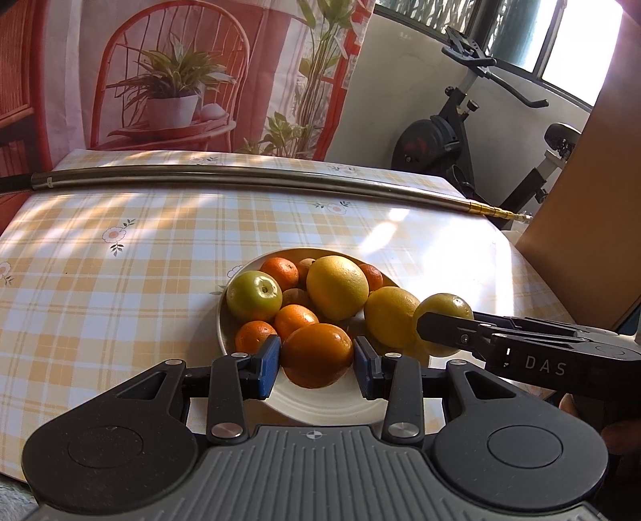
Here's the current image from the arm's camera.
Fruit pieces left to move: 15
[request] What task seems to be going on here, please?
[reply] Two grippers seem to be picking up fruit from, or placing it into, a dish.
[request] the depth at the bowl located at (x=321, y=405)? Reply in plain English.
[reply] Roughly 22.3 centimeters.
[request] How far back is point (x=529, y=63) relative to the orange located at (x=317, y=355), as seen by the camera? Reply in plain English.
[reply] Depth difference is 85.7 centimeters.
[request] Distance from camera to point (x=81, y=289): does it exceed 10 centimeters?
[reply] yes
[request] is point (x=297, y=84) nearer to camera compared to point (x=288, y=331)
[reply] no
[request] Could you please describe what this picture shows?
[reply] A black gripper holds an orange fruit over a dish of mixed fruit on a checked tablecloth, while another gripper marked DAS reaches in from the right with a yellow fruit.
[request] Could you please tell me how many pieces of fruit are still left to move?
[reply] There are 15 pieces of fruit left to move.
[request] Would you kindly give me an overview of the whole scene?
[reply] A table with a yellow and white checked cloth holds a dish of orange, yellow and green fruit, with two black grippers working around it. A long metal pole lies across the table behind the dish. In the background are a printed picture of potted plants and a chair, an exercise bike and a bright window.
